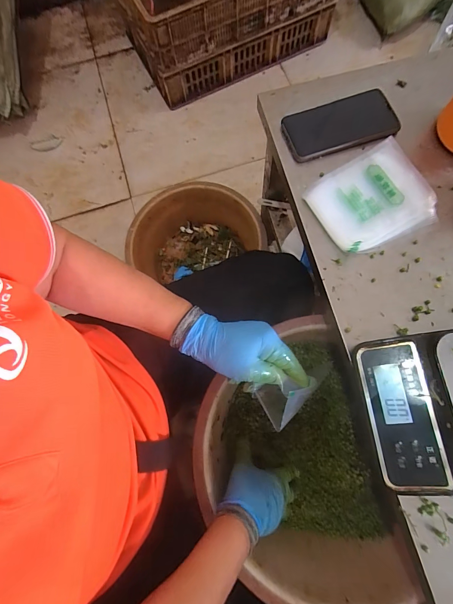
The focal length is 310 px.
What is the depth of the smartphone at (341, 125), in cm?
43.9
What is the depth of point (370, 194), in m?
0.40
